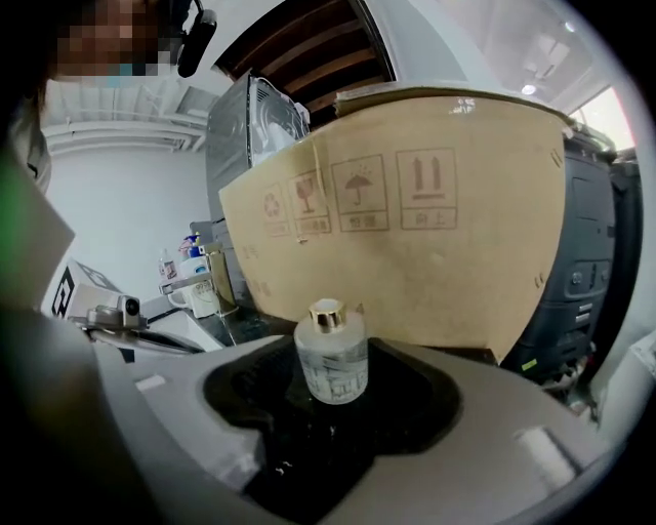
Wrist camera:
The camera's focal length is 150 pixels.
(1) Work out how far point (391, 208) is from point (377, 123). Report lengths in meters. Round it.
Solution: 0.08 meters.
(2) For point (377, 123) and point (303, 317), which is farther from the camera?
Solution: Point (303, 317).
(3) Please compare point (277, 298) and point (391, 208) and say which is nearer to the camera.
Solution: Point (391, 208).
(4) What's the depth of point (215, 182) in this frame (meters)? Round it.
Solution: 0.74 meters.
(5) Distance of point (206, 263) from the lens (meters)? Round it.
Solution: 0.30 meters.
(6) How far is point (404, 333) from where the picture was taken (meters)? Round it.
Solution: 0.18 meters.
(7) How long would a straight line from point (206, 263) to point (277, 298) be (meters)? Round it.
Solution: 0.19 meters.
